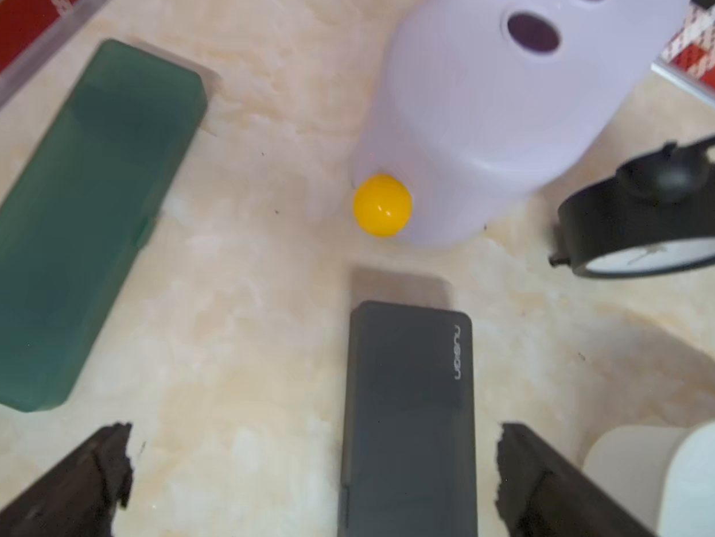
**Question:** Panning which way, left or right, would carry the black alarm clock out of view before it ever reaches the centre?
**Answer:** Left

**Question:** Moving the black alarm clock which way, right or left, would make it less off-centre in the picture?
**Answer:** Left

